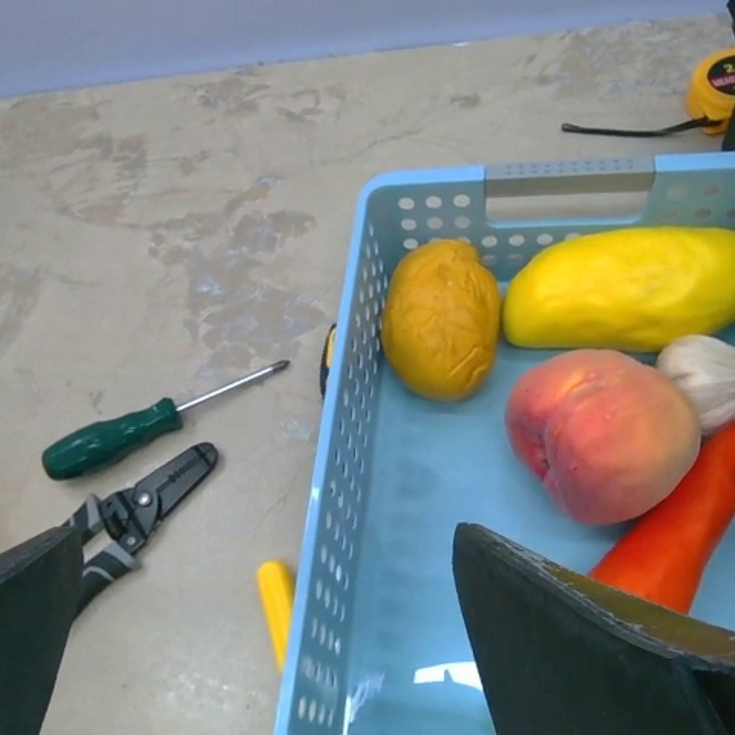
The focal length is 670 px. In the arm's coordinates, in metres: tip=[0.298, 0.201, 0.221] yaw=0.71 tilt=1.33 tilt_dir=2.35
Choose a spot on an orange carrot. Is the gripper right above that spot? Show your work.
Orange carrot: pixel (654, 562)
Spot straight below the gripper: (387, 681)
Offset right in the picture ≈ 0.119 m
Offset up in the picture ≈ 0.033 m
Picture right, in the arm's axes = (cos(yaw), sin(yaw)) = (cos(0.71), sin(0.71)) = (0.758, 0.652)
Picture up, in the arm's axes = (-sin(yaw), cos(yaw)) = (-0.652, 0.758)
Move = offset right × picture right + offset up × picture up = 0.119 × (0.758, 0.652) + 0.033 × (-0.652, 0.758) = (0.069, 0.103) m
Goal = tip + move = (0.298, 0.201) + (0.069, 0.103) = (0.367, 0.304) m
Distance to move = √(0.069² + 0.103²) = 0.124 m
Lined up (within 0.02 m)? 0.124 ≥ 0.02, so no
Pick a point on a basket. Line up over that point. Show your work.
Basket: pixel (420, 470)
Spot straight below the gripper: (387, 681)
Offset right in the picture ≈ 0.029 m
Offset up in the picture ≈ 0.101 m
Picture right, in the arm's axes = (cos(yaw), sin(yaw)) = (cos(0.71), sin(0.71)) = (0.758, 0.652)
Picture up, in the arm's axes = (-sin(yaw), cos(yaw)) = (-0.652, 0.758)
Move = offset right × picture right + offset up × picture up = 0.029 × (0.758, 0.652) + 0.101 × (-0.652, 0.758) = (-0.044, 0.095) m
Goal = tip + move = (0.298, 0.201) + (-0.044, 0.095) = (0.254, 0.296) m
Distance to move = √((-0.044)² + 0.095²) = 0.105 m
Lined up before moving (within 0.02 m)? 0.105 ≥ 0.02, so no
